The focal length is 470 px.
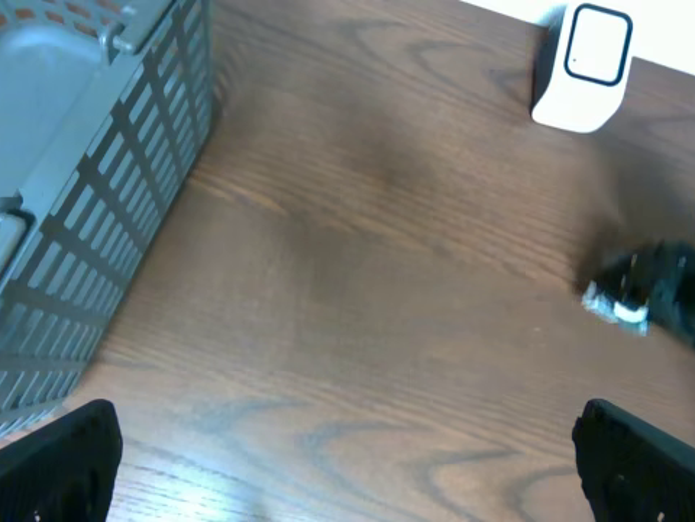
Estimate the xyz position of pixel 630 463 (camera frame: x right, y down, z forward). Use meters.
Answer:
(0.045, 0.032, 0.075)

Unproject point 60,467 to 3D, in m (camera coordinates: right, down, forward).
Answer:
(-0.049, 0.035, 0.079)

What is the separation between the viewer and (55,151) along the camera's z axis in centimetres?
24.1

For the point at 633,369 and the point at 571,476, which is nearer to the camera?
the point at 571,476

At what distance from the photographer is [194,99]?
0.391 m

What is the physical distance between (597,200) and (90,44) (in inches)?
24.01

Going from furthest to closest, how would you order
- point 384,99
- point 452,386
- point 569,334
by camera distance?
point 384,99 → point 569,334 → point 452,386

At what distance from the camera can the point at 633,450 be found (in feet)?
0.247

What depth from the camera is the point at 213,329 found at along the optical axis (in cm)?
46.6

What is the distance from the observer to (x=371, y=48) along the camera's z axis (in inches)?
22.82

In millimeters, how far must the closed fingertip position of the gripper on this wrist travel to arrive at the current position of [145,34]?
260

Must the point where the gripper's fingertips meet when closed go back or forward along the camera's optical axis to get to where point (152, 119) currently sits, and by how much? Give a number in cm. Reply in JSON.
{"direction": "forward", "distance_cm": 22.7}

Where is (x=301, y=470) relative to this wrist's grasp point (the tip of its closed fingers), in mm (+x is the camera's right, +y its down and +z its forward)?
(-41, 165, 349)

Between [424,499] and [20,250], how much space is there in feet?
1.321

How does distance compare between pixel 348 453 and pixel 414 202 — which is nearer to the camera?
pixel 348 453

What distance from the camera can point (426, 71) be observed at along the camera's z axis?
582 millimetres

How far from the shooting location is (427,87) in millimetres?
577

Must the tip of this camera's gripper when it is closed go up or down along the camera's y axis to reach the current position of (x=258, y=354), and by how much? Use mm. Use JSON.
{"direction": "down", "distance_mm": 59}

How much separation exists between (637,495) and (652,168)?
0.640 m

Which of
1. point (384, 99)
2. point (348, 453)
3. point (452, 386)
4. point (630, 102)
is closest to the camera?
point (348, 453)

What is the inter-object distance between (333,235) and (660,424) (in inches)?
16.10

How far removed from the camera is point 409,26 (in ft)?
1.956

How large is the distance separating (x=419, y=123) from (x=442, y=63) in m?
0.095

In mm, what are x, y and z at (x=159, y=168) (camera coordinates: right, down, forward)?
(-154, -75, 384)

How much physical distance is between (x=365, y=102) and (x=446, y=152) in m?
0.113

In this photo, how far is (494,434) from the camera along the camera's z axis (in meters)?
0.480
